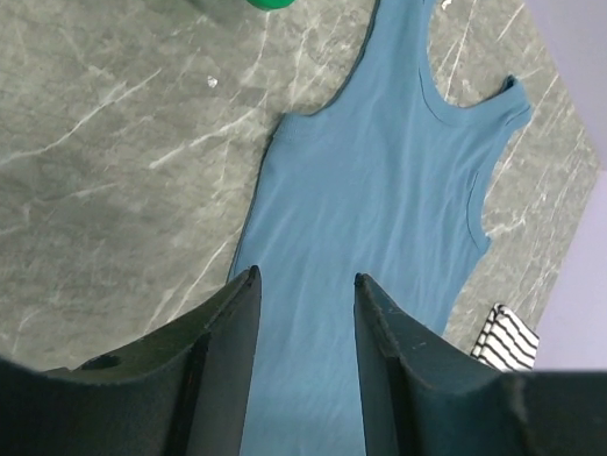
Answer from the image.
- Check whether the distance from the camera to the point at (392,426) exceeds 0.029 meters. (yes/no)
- Yes
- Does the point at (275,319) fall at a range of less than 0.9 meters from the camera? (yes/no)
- Yes
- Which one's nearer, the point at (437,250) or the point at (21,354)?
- That would be the point at (21,354).
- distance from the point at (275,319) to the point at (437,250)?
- approx 0.232 meters
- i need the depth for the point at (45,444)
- Roughly 0.044 meters.
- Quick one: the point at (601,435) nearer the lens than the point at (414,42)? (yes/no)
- Yes
